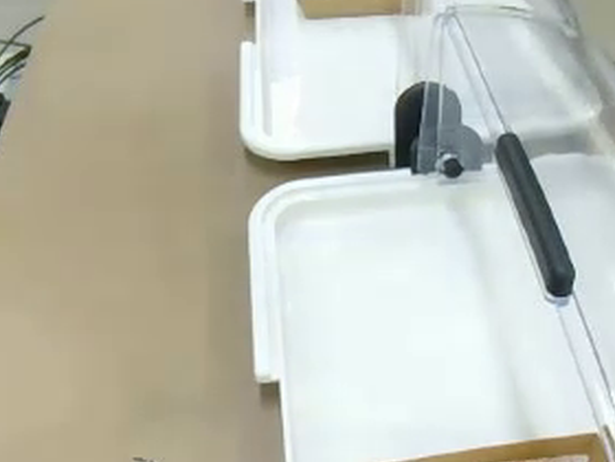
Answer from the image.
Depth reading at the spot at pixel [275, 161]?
67.3 centimeters
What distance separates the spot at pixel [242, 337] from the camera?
54.0 centimeters
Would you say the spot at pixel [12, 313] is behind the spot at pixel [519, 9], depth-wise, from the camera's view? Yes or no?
Yes
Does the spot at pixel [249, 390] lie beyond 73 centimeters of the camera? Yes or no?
No
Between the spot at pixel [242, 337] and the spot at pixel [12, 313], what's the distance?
18.3 centimeters
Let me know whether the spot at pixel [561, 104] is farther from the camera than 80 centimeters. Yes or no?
No
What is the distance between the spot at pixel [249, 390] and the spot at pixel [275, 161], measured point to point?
23.0 centimeters
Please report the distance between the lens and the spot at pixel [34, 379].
52.8 centimeters
